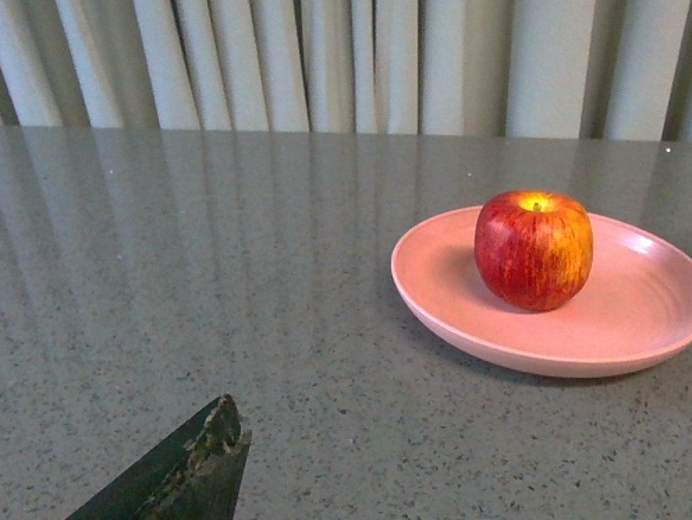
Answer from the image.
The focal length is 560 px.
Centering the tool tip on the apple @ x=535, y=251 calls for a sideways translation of 5.9 cm right.
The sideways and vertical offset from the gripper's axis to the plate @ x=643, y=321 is 12.9 cm right and 11.5 cm down.
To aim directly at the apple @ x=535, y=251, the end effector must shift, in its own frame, down.
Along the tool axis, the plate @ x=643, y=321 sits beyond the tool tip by 19.9 cm.
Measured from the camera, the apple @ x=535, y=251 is 30.9 cm away.
